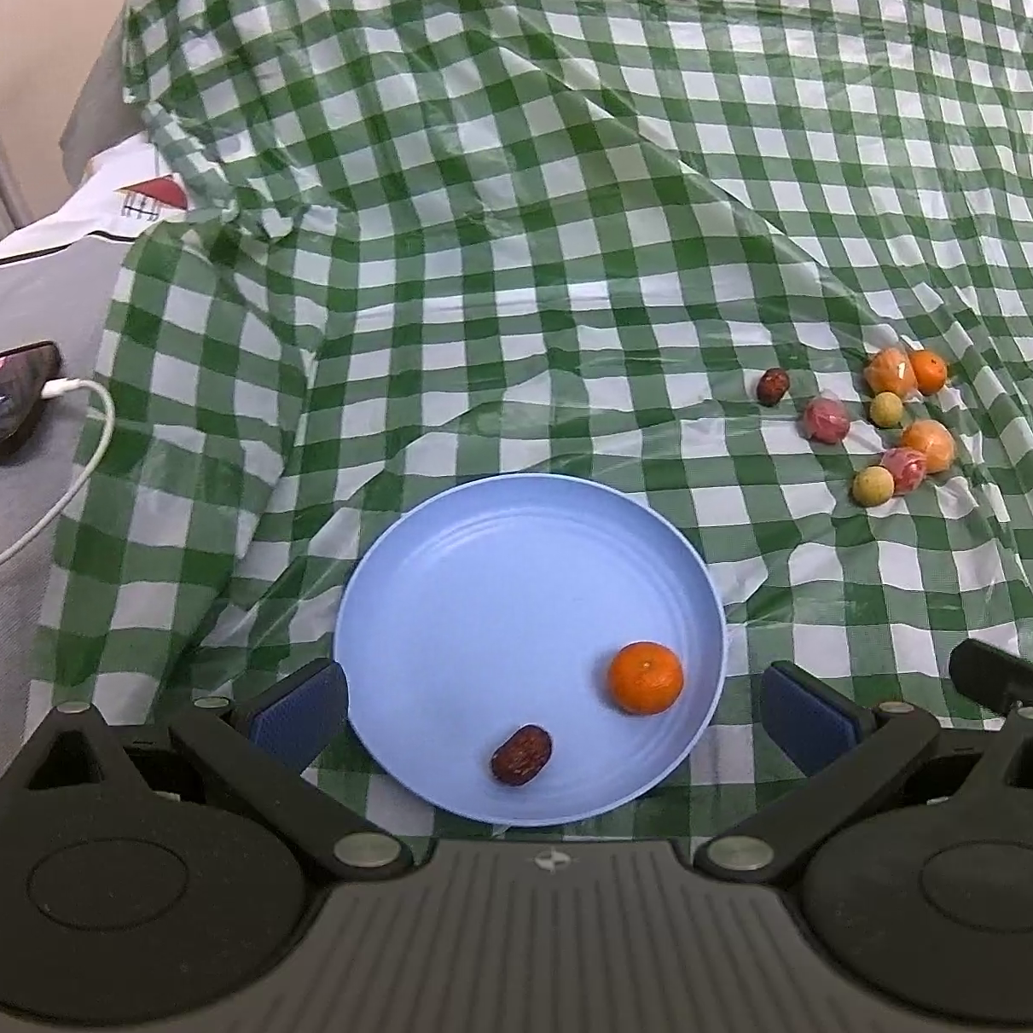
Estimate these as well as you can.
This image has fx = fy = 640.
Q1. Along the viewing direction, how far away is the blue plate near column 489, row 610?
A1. That's 33.7 centimetres.

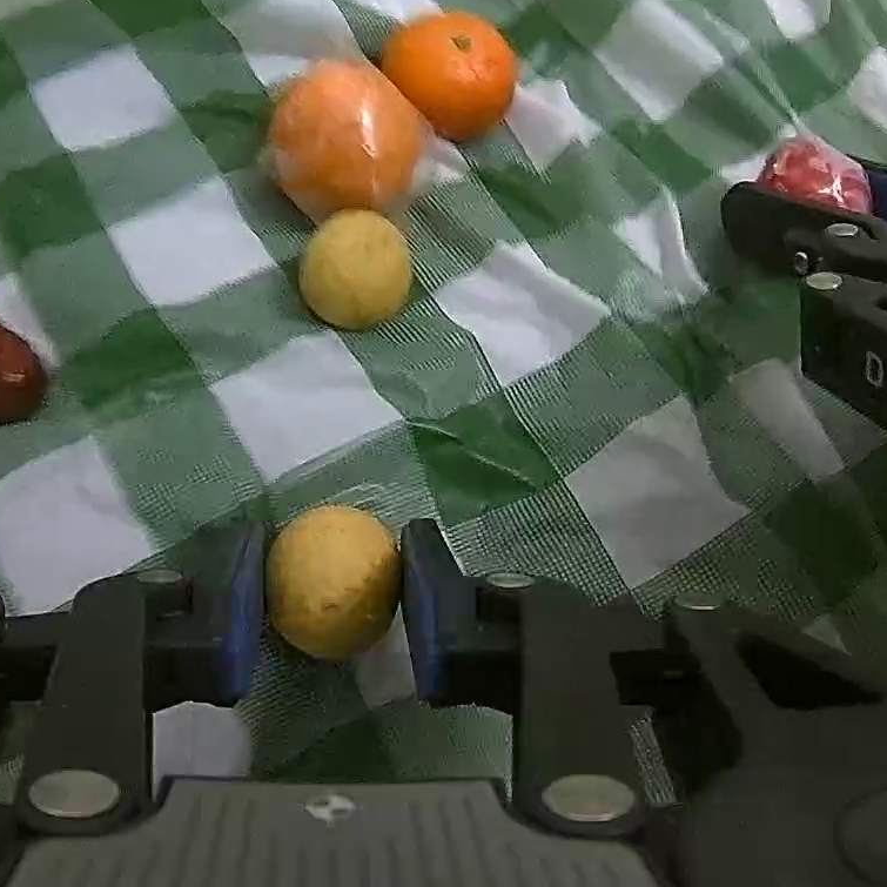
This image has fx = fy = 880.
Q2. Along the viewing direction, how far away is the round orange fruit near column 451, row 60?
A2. That's 22.0 centimetres.

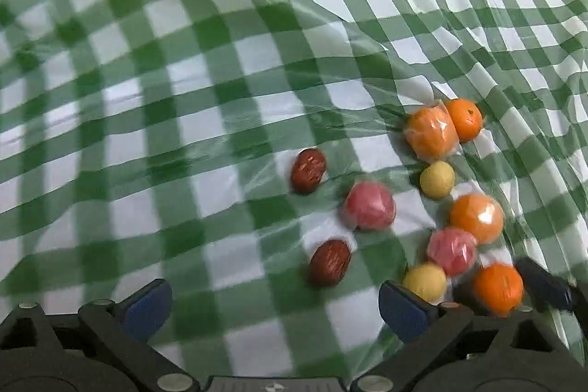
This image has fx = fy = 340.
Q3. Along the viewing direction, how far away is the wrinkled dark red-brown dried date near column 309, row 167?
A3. That's 22.1 centimetres.

